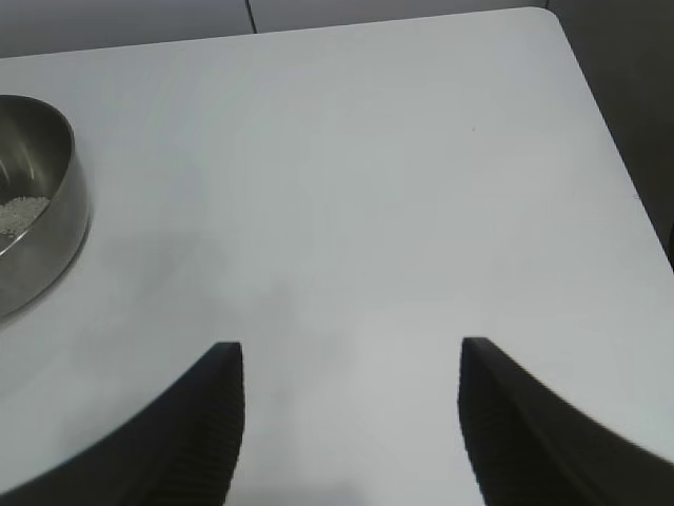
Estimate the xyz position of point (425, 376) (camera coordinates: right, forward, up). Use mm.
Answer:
(53, 336, -84)

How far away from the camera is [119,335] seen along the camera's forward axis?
37.3cm

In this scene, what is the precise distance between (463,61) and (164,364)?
420 mm

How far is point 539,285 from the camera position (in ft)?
1.232

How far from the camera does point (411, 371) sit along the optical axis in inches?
13.36

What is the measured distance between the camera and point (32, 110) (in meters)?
0.444

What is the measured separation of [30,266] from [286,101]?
286 millimetres

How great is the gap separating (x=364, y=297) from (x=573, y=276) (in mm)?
145

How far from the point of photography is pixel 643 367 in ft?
1.085

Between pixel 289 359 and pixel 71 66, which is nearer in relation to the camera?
pixel 289 359

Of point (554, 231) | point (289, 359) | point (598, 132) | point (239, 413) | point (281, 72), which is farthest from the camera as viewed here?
point (281, 72)

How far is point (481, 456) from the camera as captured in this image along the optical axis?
10.6 centimetres

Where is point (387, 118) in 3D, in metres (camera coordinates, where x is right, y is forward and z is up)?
(0.044, 0.514, 0.117)

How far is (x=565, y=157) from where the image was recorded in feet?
1.507

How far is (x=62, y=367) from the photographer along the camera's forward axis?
0.360m

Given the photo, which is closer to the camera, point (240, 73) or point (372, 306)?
point (372, 306)

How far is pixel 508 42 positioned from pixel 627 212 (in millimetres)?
260

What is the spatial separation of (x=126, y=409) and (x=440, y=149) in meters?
0.321

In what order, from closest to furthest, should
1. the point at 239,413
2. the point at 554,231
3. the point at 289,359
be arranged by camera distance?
the point at 239,413, the point at 289,359, the point at 554,231

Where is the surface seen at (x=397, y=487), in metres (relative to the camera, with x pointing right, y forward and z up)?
(0.031, 0.295, -0.134)

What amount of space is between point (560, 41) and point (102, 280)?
508 mm

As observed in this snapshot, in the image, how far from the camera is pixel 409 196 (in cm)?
44.2

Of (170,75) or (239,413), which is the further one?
(170,75)
